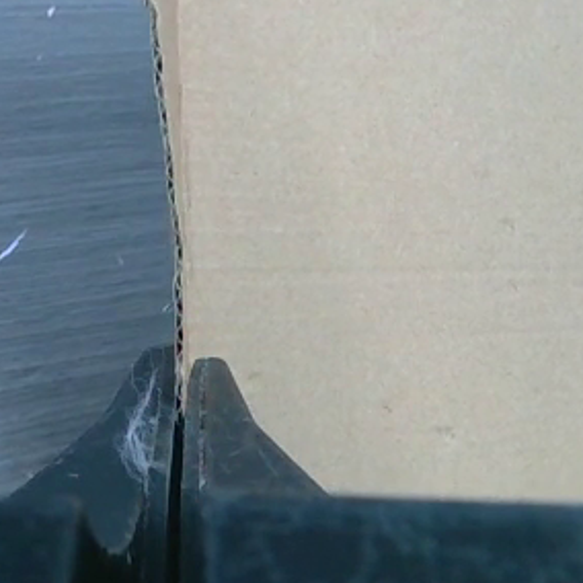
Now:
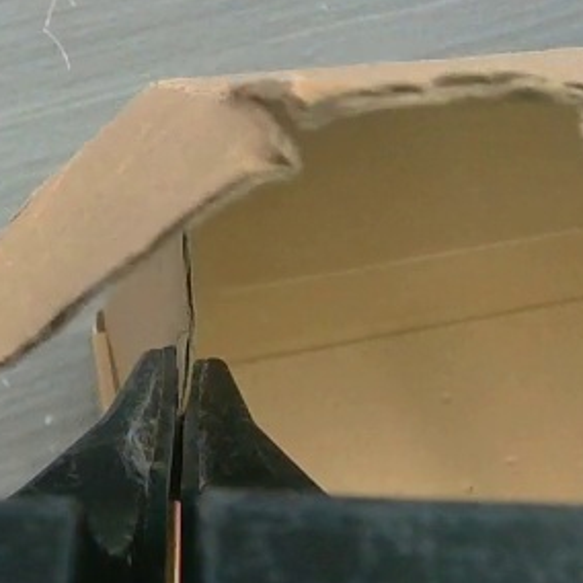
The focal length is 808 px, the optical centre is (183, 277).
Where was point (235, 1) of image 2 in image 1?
out of view
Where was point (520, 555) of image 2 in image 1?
on the gripper
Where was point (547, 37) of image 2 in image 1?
out of view
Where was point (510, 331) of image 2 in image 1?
out of view
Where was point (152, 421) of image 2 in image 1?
on the gripper
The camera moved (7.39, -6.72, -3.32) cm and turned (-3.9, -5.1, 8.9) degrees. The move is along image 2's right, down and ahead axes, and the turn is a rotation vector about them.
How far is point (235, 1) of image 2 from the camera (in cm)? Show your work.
Match in image 1: out of view, so can't triangulate
Depth ≈ 43.4 cm
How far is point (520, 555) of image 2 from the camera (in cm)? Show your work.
Match in image 1: it moves with the camera, so can't triangulate
Depth ≈ 3.4 cm
